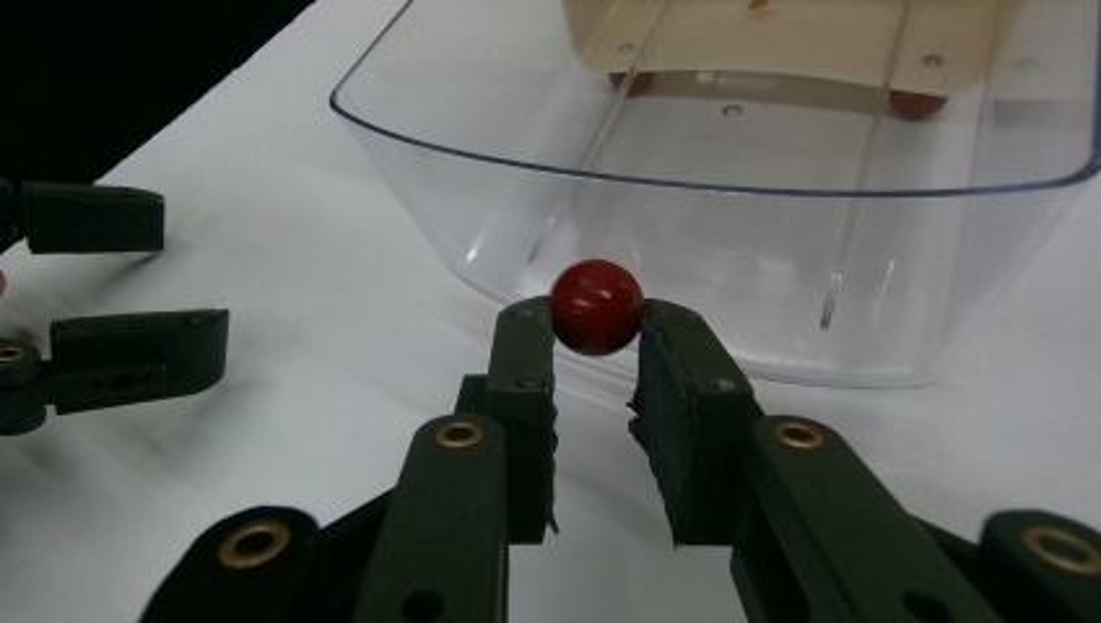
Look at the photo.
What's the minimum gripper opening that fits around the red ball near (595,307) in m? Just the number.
0.017
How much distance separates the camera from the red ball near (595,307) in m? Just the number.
0.100
